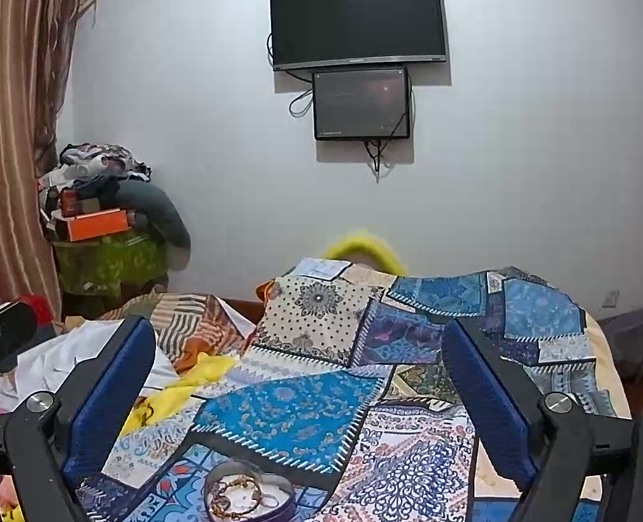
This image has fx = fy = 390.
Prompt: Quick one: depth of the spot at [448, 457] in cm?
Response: 39

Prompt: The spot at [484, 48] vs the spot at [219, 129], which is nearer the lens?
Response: spot at [484, 48]

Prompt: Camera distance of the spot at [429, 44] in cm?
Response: 133

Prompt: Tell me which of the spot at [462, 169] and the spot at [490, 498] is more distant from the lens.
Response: spot at [462, 169]

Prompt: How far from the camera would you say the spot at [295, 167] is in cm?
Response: 170

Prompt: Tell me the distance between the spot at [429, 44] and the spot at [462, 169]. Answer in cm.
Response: 53

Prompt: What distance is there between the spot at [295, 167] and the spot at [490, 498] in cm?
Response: 156

